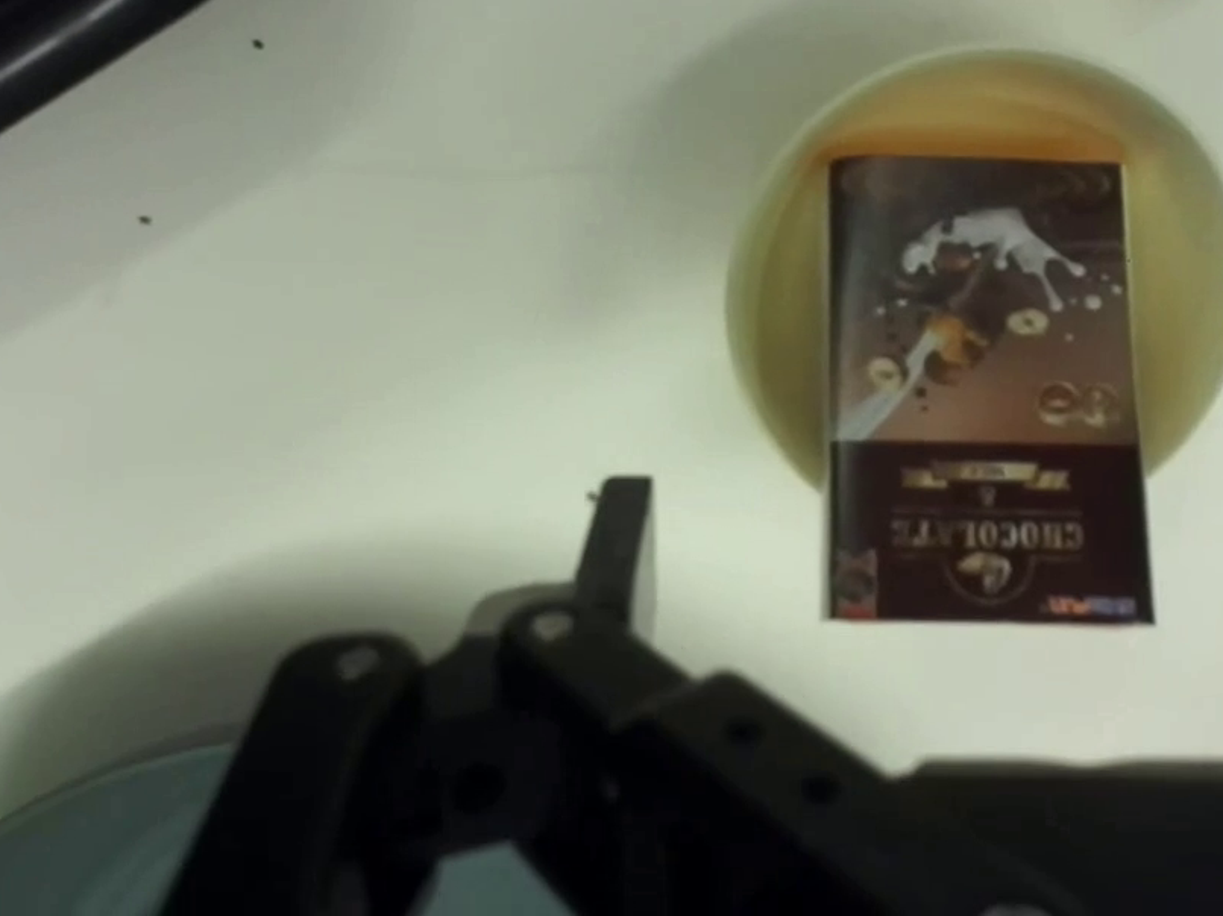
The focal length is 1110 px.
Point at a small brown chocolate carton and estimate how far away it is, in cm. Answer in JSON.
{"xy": [990, 504], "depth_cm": 16.0}
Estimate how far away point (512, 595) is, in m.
0.193
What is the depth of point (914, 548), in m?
0.159
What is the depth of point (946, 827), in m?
0.079
